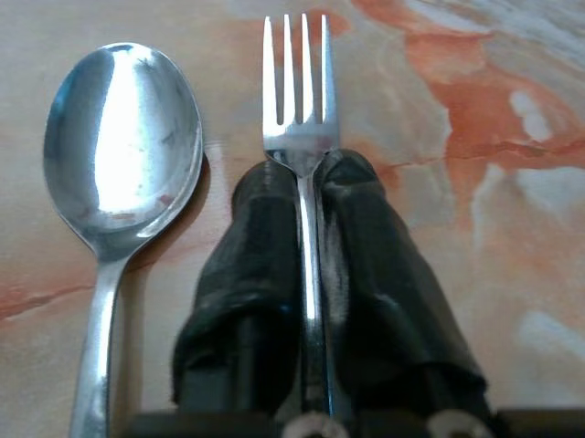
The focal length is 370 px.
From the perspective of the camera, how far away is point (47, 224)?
0.301 ft

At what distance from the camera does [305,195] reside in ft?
0.354

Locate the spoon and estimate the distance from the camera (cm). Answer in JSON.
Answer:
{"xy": [118, 146], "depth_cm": 9.5}

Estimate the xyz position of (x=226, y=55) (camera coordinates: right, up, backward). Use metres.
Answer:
(-0.022, 0.055, -0.126)

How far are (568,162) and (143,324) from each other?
0.444 feet

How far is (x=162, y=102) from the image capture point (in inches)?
3.89

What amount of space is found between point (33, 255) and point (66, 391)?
0.110ft

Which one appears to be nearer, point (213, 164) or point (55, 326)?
point (55, 326)

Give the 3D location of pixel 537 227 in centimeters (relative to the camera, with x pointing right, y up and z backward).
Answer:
(7.2, -0.4, -10.6)

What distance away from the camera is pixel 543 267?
9.9 centimetres

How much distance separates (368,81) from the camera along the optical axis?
13.1 centimetres

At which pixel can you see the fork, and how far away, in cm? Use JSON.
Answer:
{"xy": [303, 139], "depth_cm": 12.0}

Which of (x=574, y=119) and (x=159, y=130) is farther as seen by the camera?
(x=574, y=119)

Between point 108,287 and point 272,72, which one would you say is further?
point 272,72

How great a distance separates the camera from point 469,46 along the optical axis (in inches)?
5.81

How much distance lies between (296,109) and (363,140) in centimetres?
2.6

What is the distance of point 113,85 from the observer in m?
0.097

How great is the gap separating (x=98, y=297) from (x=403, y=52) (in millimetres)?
133

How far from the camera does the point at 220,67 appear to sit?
123 millimetres
